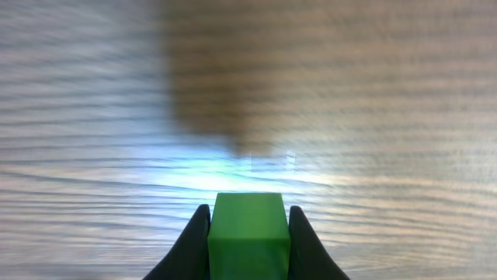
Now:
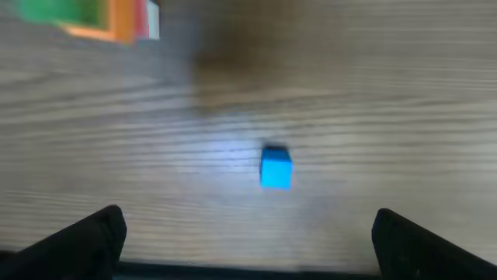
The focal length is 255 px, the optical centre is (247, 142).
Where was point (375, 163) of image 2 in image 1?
out of view
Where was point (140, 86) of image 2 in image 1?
out of view
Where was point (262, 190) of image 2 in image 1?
out of view
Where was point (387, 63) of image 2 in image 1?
out of view
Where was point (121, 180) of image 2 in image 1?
out of view
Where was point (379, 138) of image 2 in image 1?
out of view
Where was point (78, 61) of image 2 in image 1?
out of view
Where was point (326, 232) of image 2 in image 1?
out of view
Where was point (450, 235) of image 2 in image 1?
out of view
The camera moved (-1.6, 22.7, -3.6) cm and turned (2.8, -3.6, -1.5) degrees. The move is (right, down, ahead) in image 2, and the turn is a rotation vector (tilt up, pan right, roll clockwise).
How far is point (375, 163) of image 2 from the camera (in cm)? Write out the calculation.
Match in image 1: out of view, so can't triangulate
Estimated depth ≈ 25.8 cm
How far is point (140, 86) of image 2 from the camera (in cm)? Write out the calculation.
Match in image 1: out of view, so can't triangulate
Estimated depth ≈ 23.8 cm
